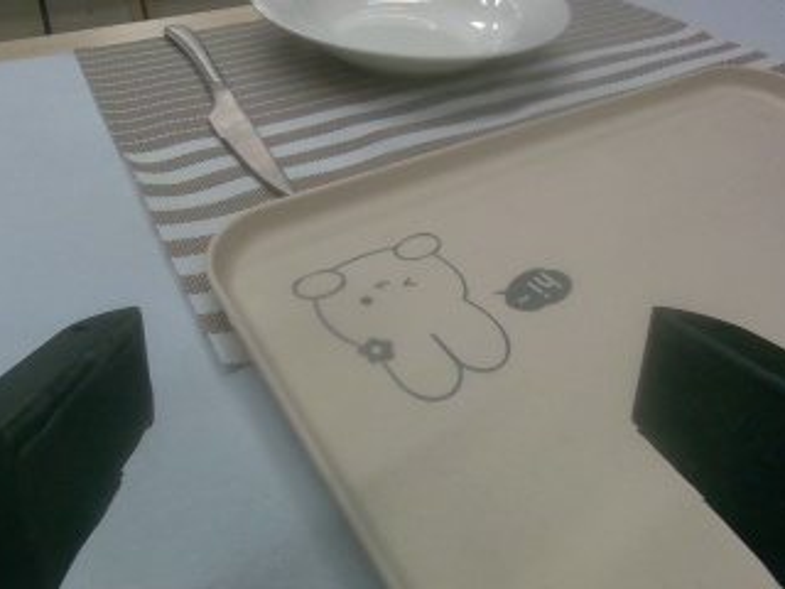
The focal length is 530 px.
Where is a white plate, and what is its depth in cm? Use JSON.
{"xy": [393, 35], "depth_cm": 37.5}
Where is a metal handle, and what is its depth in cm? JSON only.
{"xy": [180, 35], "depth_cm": 37.0}
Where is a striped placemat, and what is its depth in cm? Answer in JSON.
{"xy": [344, 119], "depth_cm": 30.1}
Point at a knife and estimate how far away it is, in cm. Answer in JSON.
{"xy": [229, 119], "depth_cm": 29.4}
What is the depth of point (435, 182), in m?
0.255
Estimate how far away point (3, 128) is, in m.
0.285
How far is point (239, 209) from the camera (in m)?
0.243
